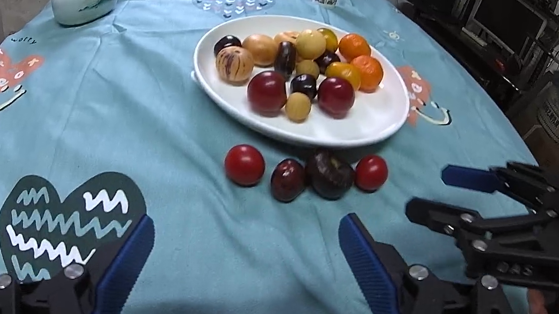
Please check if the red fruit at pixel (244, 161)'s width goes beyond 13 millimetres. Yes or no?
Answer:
yes
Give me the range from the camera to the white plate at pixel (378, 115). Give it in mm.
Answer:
It's about 290 millimetres away.
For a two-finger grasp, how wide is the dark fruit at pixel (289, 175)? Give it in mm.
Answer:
Best guess: 27 millimetres.
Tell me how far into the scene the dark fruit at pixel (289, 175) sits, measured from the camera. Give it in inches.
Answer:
Maybe 8 inches.
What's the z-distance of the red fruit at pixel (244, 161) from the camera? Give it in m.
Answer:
The red fruit at pixel (244, 161) sits about 0.21 metres away.
